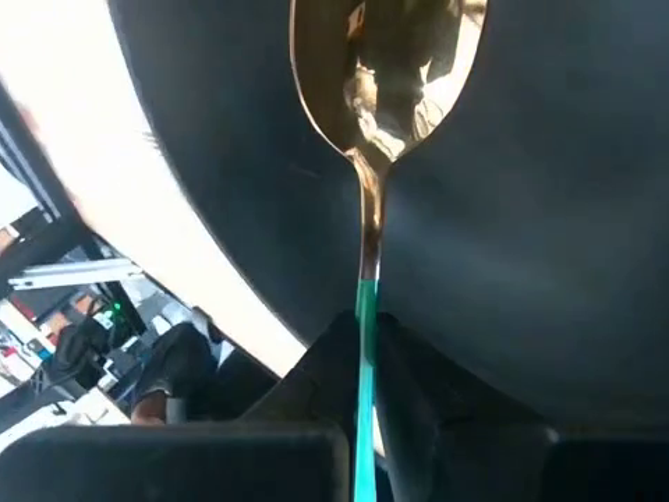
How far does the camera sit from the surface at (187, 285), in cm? 50.0 centimeters
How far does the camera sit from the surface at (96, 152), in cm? 41.2 centimeters
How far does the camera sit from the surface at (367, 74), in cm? 10.5 centimeters
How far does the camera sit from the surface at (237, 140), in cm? 12.3 centimeters
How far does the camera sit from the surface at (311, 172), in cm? 13.6 centimeters
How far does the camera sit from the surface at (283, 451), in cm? 3.6 centimeters
